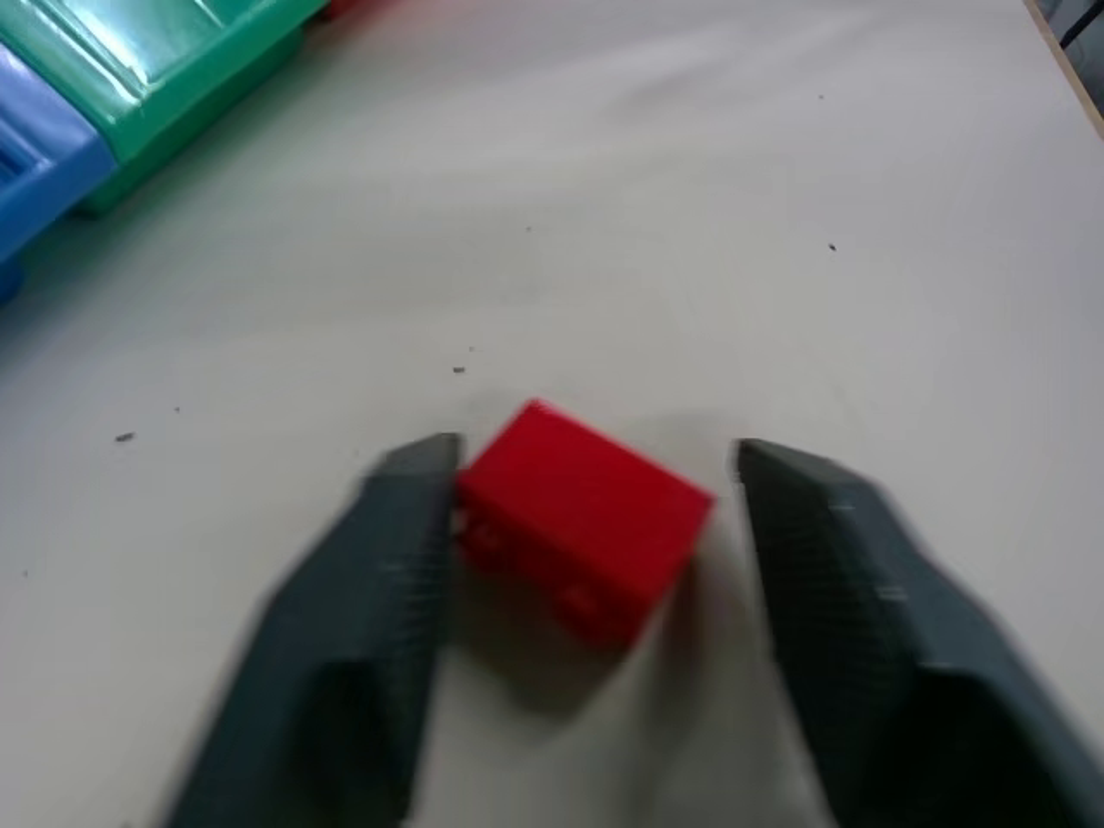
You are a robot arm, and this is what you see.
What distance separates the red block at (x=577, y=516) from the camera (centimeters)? 9.5
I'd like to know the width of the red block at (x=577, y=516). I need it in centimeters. 3.3
